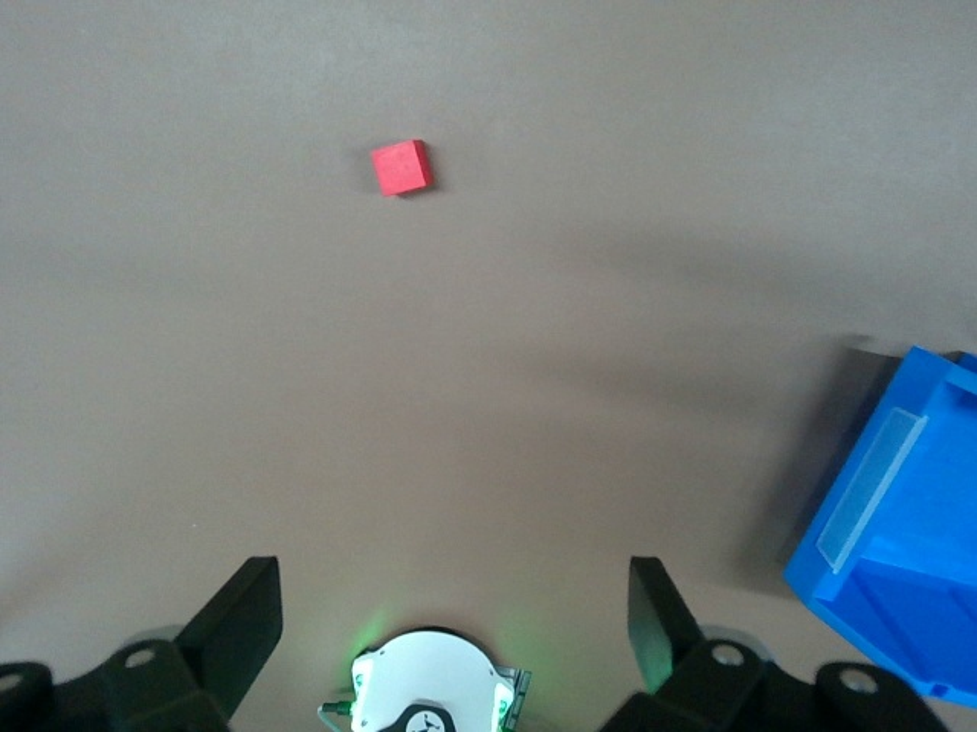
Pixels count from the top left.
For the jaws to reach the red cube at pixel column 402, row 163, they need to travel 2.3 inches to the left, 7.7 inches up and 11.8 inches forward.
